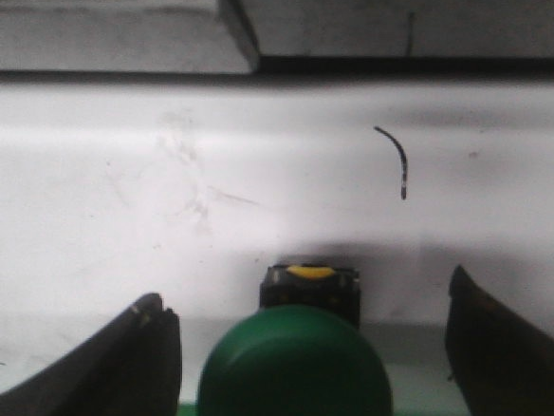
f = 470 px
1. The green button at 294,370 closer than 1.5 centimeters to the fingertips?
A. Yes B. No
B
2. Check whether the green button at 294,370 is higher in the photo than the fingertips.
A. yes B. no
B
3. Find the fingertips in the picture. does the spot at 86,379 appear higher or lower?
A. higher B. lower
B
